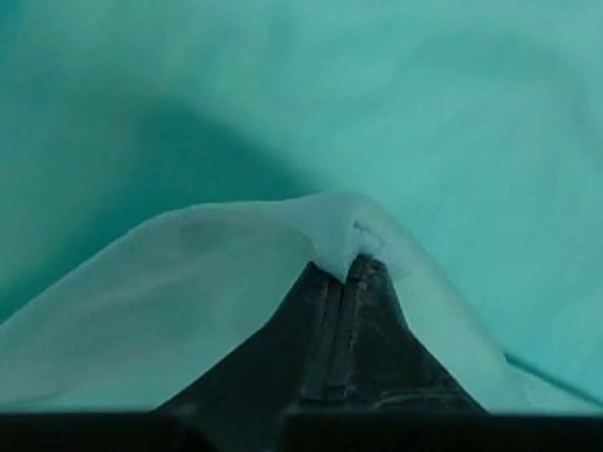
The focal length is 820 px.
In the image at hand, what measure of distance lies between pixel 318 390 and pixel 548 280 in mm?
225

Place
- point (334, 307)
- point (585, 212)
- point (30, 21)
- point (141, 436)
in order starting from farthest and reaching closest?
point (585, 212) > point (30, 21) > point (334, 307) > point (141, 436)

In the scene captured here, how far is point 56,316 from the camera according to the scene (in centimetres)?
25.3

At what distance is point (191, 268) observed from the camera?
0.777 ft

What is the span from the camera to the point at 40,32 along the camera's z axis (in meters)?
0.239

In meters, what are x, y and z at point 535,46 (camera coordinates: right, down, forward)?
(0.078, -0.060, 0.262)

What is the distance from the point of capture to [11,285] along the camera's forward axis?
0.863 ft

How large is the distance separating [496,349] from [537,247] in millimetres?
41

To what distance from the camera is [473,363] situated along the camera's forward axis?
283 millimetres

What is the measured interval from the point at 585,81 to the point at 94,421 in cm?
26.2

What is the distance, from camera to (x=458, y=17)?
25.5 cm

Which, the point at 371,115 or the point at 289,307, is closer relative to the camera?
the point at 289,307

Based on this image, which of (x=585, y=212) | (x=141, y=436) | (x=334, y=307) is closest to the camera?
(x=141, y=436)

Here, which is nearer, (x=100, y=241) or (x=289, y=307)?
(x=289, y=307)

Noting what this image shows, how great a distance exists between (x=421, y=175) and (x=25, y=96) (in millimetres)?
126

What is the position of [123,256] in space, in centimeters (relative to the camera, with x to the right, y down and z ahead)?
(-5.4, 0.9, 25.6)

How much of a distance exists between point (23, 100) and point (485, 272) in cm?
16.3

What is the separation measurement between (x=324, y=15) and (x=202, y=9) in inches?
1.46

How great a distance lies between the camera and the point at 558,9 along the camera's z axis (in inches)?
10.18

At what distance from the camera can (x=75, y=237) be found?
0.856 feet

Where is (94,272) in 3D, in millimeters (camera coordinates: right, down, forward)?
(-63, 14, 258)

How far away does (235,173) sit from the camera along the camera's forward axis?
0.860 feet
